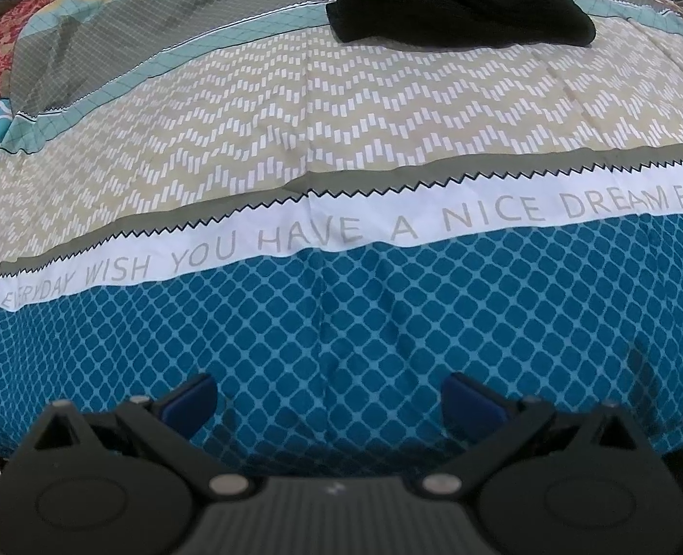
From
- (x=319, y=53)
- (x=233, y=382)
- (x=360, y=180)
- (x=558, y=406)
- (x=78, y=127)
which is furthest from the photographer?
(x=78, y=127)

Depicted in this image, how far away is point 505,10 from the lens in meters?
0.26

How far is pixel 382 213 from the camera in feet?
0.73

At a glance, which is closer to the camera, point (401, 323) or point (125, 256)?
point (401, 323)

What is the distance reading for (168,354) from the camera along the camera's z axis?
0.20 m

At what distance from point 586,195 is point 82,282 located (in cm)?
37.7

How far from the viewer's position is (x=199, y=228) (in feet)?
0.81

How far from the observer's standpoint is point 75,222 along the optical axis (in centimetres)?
28.3

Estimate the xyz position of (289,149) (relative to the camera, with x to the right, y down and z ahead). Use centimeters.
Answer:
(-3.9, -9.7, 26.2)

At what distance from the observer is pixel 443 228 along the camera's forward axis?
8.06 inches

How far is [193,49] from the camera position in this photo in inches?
16.40

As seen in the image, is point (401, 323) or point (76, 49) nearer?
point (401, 323)

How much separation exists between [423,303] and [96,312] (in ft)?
0.74

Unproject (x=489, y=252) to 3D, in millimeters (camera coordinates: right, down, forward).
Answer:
(81, -14, 187)

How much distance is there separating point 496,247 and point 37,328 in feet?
1.18

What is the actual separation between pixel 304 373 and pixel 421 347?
5.8cm

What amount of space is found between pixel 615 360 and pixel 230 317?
213mm

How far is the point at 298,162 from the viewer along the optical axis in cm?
25.2

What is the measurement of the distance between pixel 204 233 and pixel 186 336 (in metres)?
0.08

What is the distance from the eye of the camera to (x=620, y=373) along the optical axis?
0.14 meters

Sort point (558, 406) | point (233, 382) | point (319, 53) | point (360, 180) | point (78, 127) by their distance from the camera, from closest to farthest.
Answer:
1. point (558, 406)
2. point (233, 382)
3. point (360, 180)
4. point (319, 53)
5. point (78, 127)

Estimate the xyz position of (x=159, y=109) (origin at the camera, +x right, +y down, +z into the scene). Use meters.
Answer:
(-0.205, -0.194, 0.343)

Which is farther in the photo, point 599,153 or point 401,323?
point 599,153
